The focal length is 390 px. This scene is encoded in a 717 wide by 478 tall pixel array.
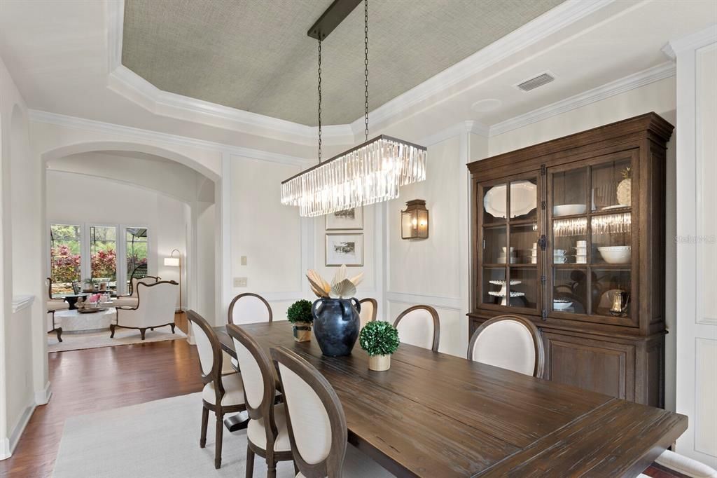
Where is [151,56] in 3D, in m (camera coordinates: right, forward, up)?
(-1.45, 2.71, 1.28)

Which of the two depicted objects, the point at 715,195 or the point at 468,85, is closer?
the point at 715,195

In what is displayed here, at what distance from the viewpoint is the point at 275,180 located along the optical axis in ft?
15.2

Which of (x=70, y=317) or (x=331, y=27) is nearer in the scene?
(x=331, y=27)

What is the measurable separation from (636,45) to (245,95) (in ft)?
9.41

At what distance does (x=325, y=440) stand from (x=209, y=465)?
1567mm

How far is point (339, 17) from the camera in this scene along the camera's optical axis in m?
2.24

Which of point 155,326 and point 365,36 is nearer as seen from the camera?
point 365,36

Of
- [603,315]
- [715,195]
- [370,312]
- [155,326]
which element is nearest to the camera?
[715,195]

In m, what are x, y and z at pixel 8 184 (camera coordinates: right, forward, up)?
(-2.30, 2.54, 0.36)

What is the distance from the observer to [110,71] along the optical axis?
2664 mm

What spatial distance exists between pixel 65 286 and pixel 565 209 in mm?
10666

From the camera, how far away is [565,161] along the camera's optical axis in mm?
2766

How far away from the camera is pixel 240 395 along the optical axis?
236 centimetres

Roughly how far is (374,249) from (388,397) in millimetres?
3131

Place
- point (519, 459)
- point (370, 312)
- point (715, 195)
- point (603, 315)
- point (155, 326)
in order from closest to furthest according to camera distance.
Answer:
point (519, 459), point (715, 195), point (603, 315), point (370, 312), point (155, 326)

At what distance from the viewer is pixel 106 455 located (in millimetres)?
2506

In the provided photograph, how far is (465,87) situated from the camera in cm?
291

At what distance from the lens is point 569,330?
8.73 ft

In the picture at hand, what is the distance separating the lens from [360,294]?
461 centimetres

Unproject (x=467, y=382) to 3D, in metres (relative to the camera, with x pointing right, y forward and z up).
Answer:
(0.49, 1.74, -0.64)

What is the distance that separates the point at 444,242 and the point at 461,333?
87cm

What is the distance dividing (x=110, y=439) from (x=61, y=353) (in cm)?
345
